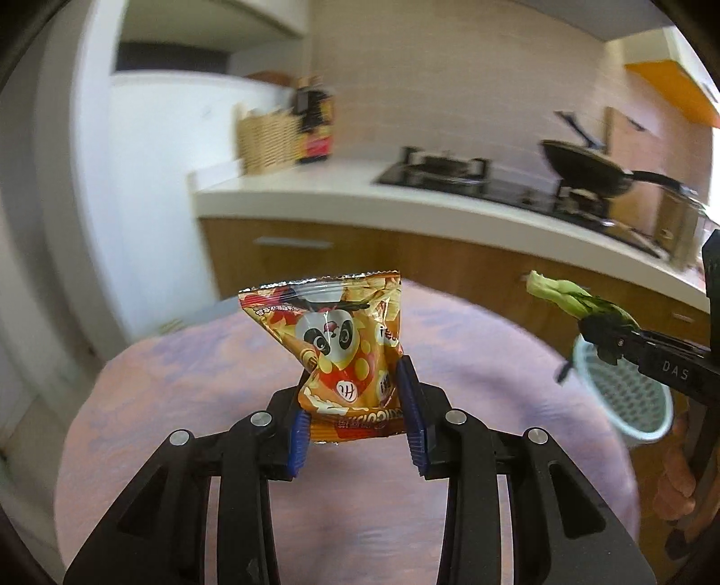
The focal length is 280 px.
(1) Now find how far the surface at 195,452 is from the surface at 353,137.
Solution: approx 39.7 inches
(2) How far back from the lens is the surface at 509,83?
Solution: Depth: 24.4 inches.
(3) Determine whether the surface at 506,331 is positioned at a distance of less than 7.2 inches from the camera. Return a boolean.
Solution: false
